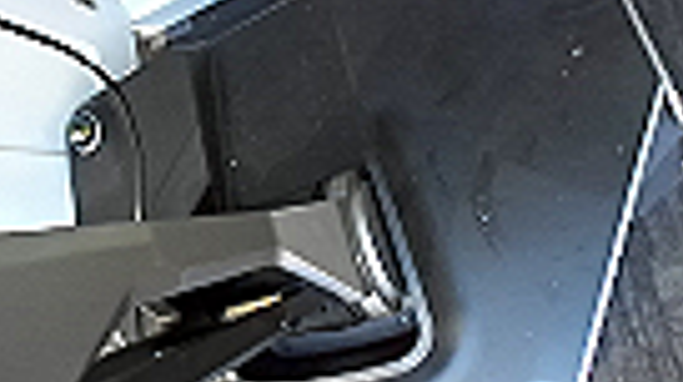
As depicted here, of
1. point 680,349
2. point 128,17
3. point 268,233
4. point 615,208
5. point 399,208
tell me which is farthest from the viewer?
point 128,17

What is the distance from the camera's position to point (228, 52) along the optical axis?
561 mm

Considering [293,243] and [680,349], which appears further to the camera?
[680,349]

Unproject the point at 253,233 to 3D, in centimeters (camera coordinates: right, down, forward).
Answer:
(-4.9, 2.4, 23.9)

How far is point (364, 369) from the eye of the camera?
0.387 meters

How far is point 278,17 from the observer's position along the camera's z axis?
53.8cm

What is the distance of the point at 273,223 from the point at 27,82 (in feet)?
1.780

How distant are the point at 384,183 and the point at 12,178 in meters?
0.491

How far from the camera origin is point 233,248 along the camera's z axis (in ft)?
0.717

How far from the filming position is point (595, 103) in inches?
14.38

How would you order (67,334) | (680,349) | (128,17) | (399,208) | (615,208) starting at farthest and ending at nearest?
(128,17), (680,349), (399,208), (615,208), (67,334)

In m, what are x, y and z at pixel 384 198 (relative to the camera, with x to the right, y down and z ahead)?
(0.036, 0.007, 0.378)

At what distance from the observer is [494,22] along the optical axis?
40.1cm

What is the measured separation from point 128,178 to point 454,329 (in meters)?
0.418

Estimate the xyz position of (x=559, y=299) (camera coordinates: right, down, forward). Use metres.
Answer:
(0.172, 0.085, 0.357)

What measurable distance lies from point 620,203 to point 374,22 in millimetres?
270

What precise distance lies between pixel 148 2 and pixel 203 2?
0.325ft

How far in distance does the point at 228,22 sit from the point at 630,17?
64.7 centimetres

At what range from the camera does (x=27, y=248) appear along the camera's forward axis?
123mm

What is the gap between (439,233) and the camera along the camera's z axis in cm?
39.5

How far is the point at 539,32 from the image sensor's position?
1.267 ft

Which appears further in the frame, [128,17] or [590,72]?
[128,17]

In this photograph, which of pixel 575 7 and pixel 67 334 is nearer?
pixel 67 334
